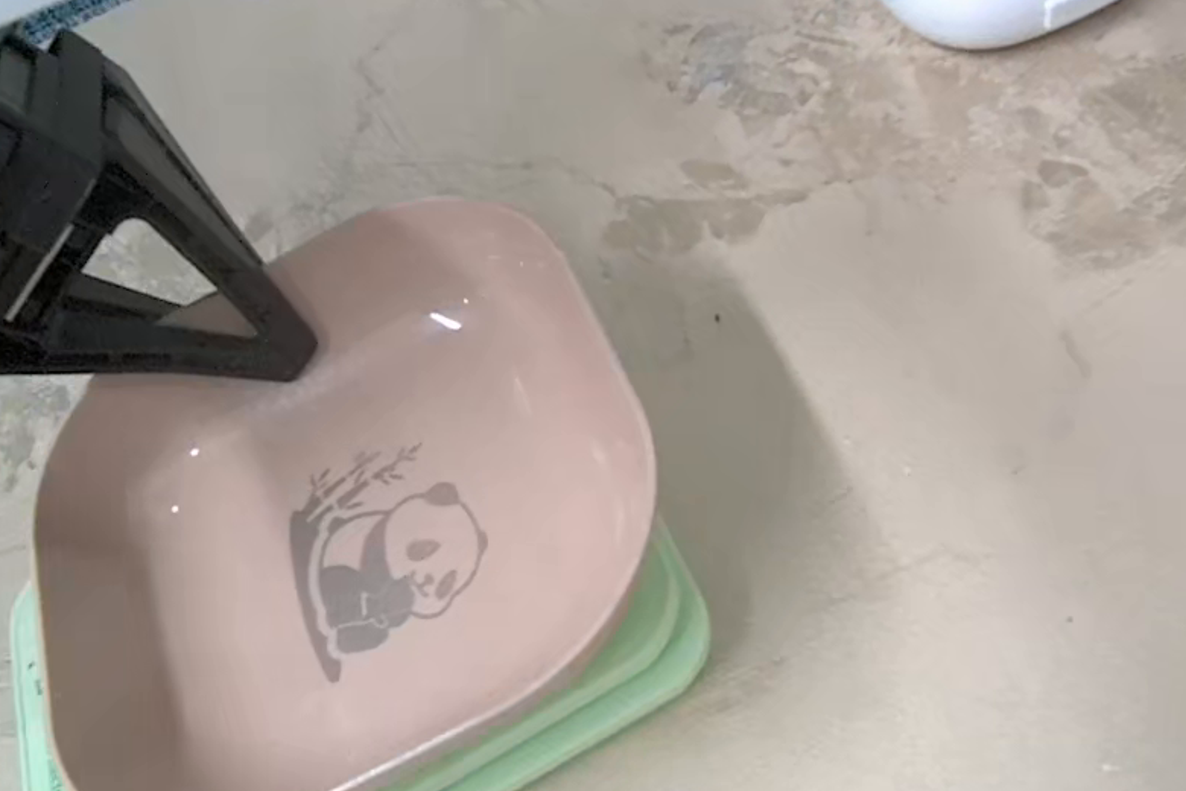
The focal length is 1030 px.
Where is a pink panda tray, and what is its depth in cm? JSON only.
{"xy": [336, 562], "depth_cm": 30.0}
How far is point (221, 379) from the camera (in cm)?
27.7
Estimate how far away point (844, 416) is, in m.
0.31
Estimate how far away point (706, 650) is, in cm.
27.7
